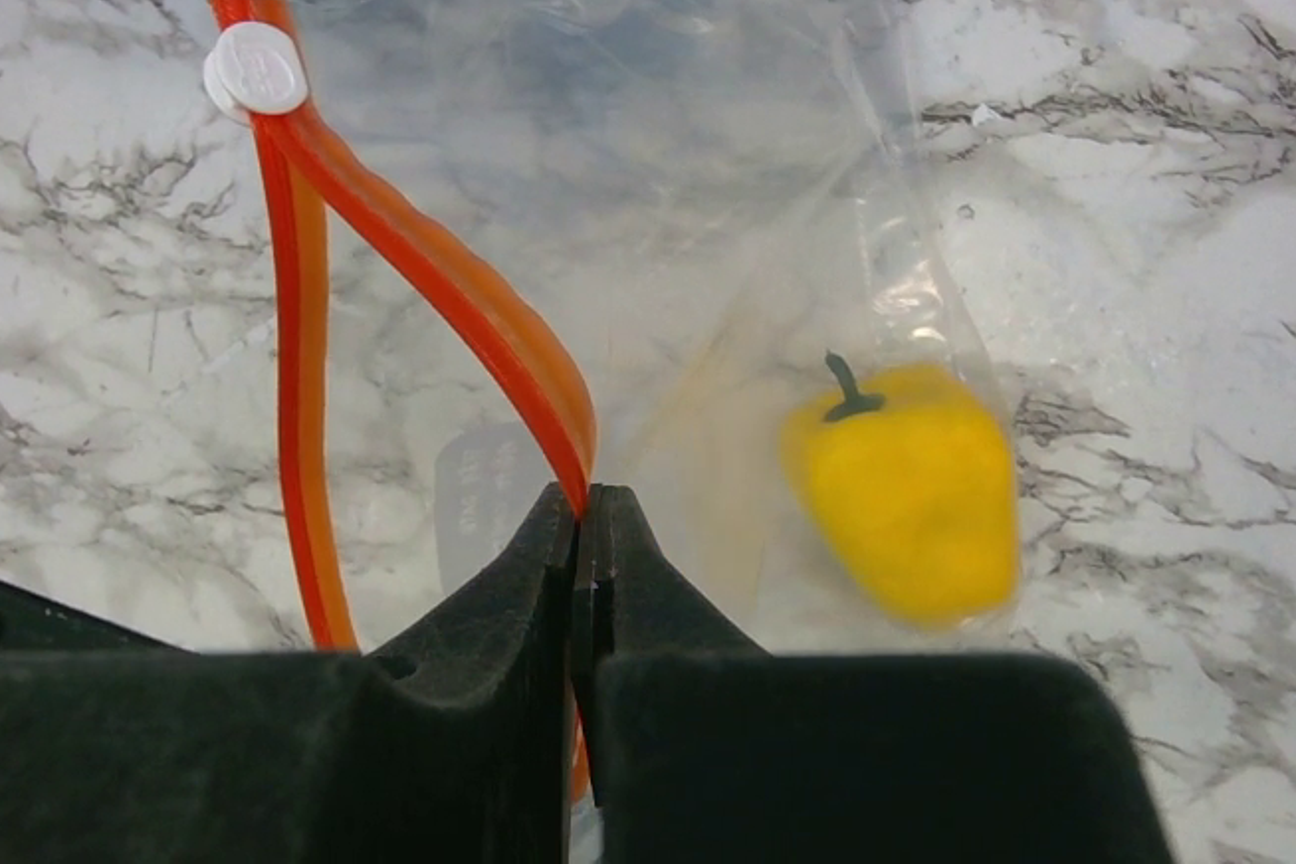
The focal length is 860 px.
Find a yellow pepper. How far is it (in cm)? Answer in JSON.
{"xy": [892, 446], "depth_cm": 28.6}
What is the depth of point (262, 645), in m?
0.39
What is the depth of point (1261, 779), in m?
0.31
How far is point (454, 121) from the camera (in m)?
0.37
